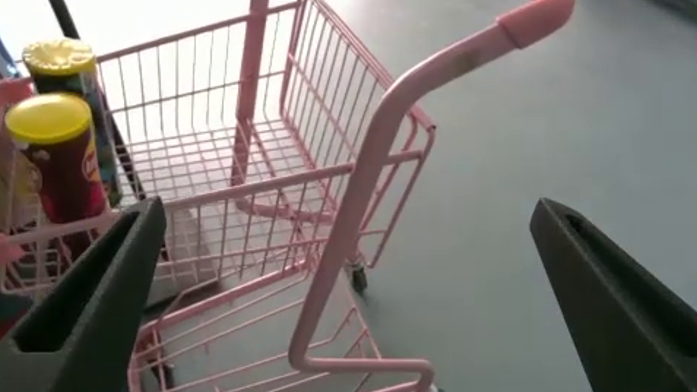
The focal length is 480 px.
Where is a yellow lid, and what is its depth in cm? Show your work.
Position in the image: (50, 117)
Opposite edges: (6, 119), (89, 119)
Apparent size = 89 - 6 = 83 px
Physical size ≈ 6.9 cm
Depth = focal length · physical size / apparent size = 480 · 6.9 / 83 = 39.9 cm
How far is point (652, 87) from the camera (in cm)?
187.3
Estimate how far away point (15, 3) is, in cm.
216.7
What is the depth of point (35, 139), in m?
0.40
